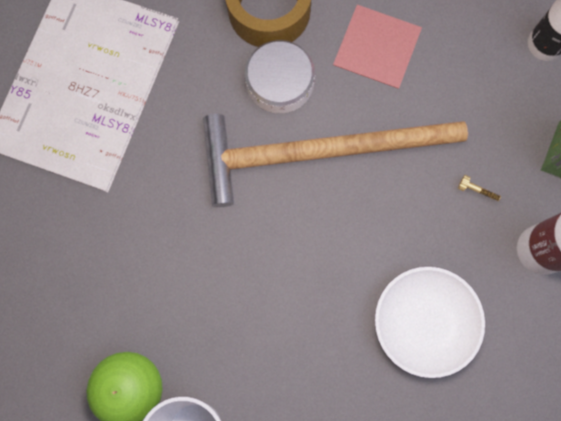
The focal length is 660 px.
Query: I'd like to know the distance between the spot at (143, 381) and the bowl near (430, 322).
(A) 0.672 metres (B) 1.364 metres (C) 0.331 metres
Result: C
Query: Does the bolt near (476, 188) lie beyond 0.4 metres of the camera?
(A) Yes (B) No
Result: A
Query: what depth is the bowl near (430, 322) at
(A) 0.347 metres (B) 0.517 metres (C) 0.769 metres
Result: C
